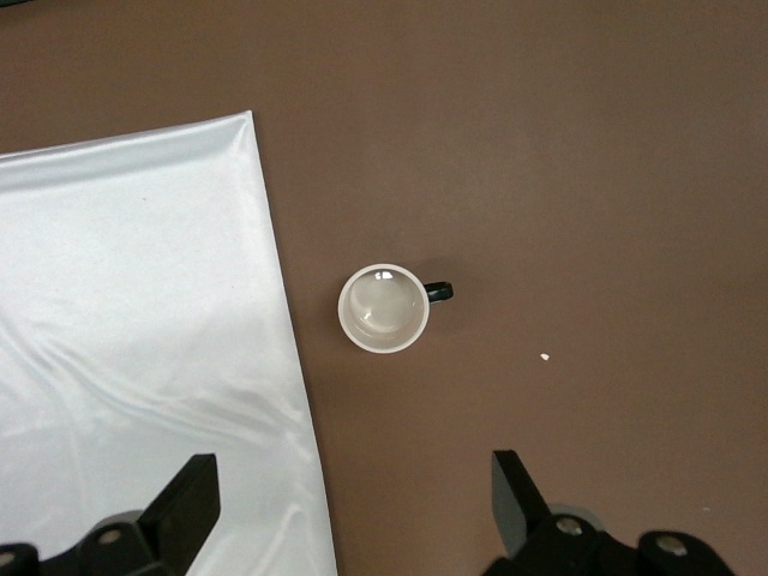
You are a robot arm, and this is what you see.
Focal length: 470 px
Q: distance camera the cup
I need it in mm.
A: 565
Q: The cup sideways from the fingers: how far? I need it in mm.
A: right by 13
